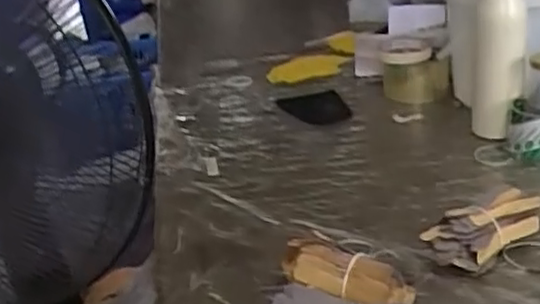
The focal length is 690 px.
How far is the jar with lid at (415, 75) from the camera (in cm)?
112.5
